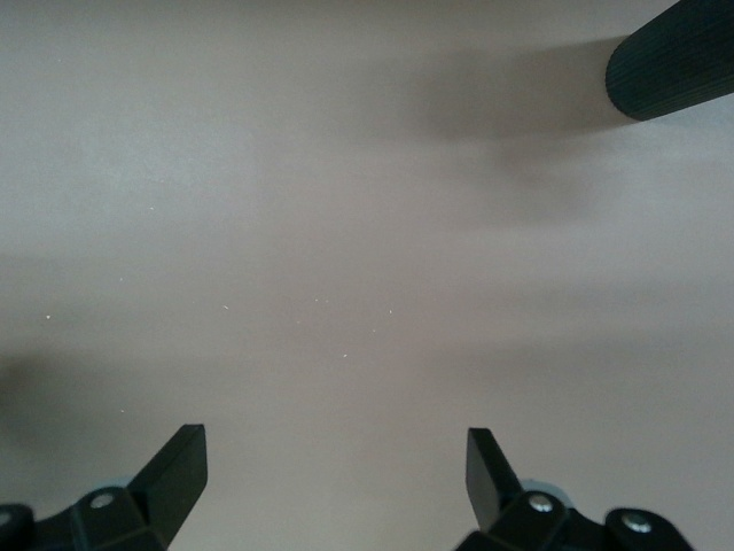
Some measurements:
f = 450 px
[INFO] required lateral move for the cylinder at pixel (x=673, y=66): Right
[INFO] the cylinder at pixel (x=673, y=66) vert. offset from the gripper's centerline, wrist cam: Up: 214 millimeters
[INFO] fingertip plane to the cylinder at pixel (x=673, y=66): 234 millimeters
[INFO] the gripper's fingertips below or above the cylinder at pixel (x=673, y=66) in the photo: Below
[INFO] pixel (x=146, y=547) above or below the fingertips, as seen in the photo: Below
